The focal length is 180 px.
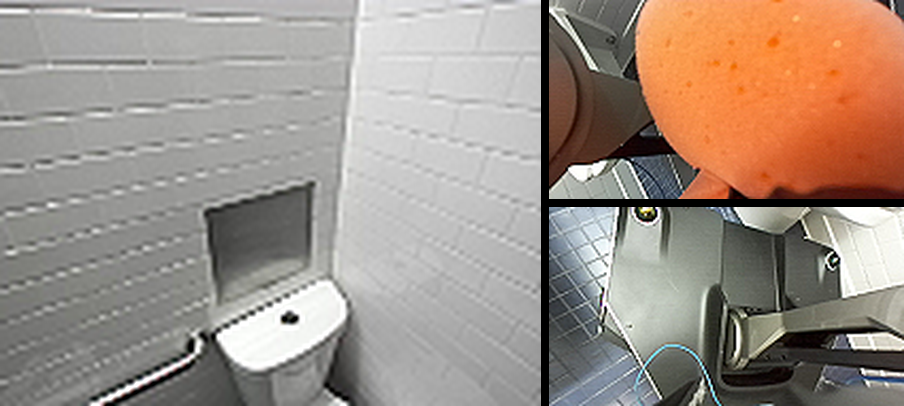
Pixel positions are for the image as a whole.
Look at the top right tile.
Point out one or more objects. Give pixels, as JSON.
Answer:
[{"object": "orange-red sponge", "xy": [775, 89]}]

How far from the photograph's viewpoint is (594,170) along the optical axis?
64.8cm
